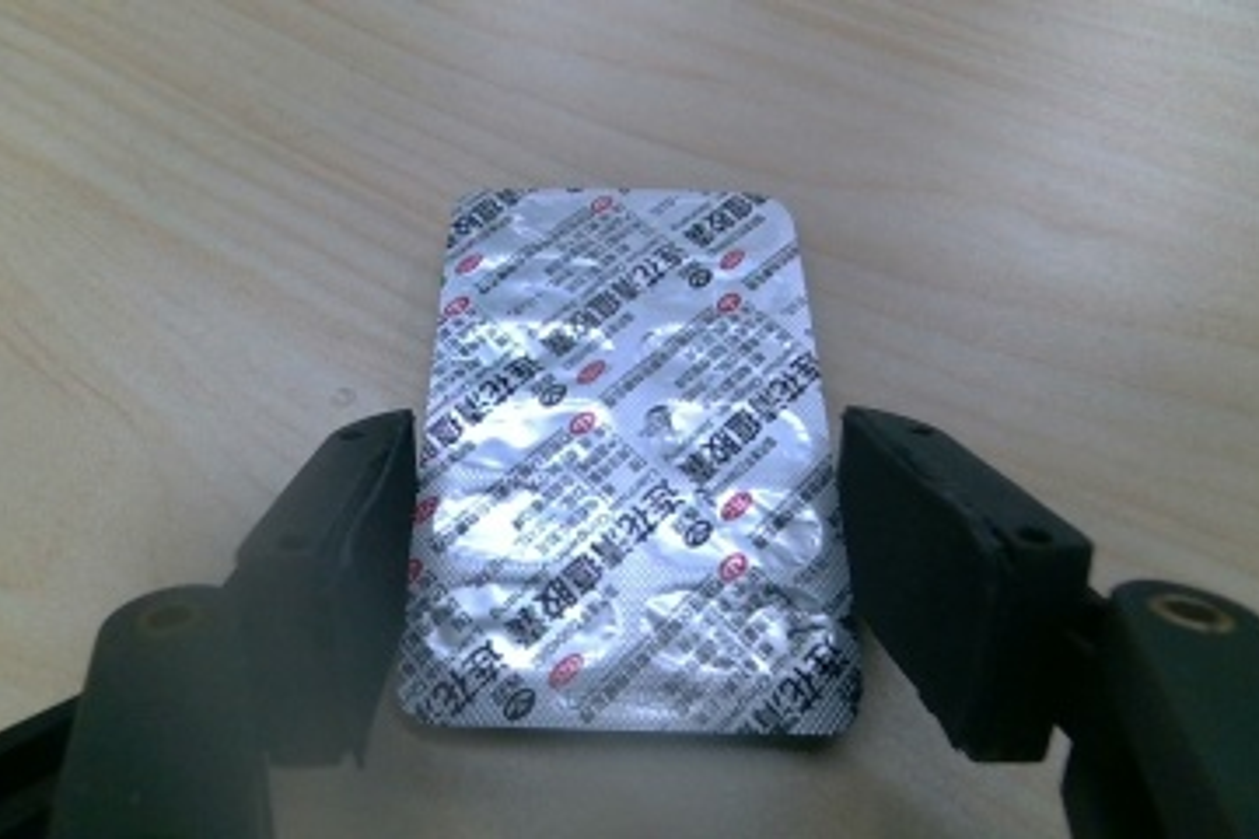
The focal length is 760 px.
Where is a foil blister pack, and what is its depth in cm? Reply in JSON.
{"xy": [631, 585], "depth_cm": 8.8}
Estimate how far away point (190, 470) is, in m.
0.121
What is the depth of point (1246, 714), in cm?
5.3
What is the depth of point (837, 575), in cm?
8.9
